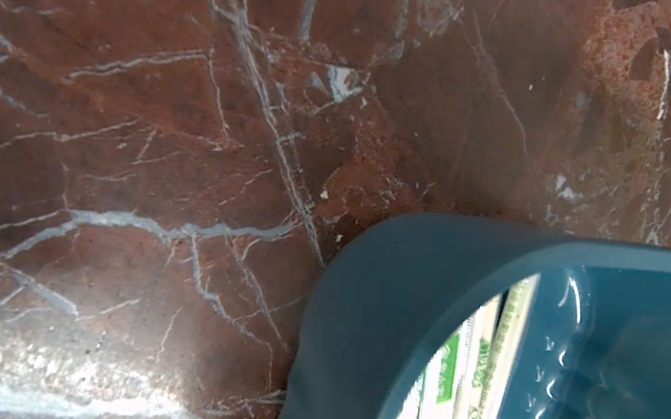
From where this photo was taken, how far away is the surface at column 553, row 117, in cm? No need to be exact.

20

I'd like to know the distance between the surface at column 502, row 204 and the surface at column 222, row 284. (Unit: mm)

111

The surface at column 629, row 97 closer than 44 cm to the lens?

Yes

